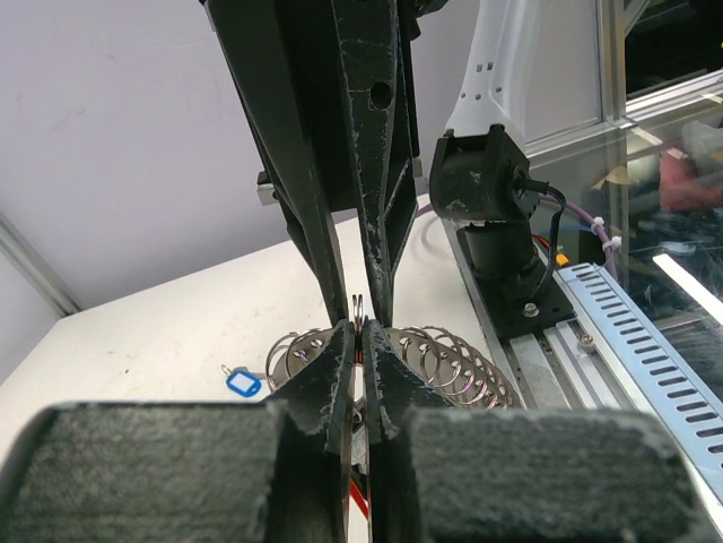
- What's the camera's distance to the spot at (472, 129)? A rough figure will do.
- 385 millimeters
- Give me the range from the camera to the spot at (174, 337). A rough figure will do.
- 597 millimeters
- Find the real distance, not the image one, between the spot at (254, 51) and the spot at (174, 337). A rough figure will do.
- 528 millimeters
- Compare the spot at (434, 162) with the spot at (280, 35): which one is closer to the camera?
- The spot at (280, 35)
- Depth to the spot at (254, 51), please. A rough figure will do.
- 143 millimeters
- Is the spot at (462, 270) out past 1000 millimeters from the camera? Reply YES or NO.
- NO
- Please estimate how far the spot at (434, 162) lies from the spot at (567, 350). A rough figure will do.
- 197 millimeters
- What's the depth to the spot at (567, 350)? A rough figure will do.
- 363 millimeters
